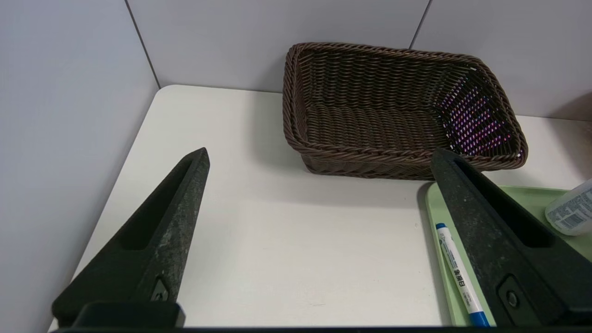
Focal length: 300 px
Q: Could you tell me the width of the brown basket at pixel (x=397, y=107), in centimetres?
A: approx. 19.4 centimetres
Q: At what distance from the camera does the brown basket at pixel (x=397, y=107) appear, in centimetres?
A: approx. 50.2 centimetres
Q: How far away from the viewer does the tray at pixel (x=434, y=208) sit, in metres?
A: approx. 0.407 metres
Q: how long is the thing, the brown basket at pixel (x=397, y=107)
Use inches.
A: approx. 11.8 inches
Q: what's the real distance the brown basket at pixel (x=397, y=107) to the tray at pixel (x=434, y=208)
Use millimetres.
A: approx. 185 millimetres
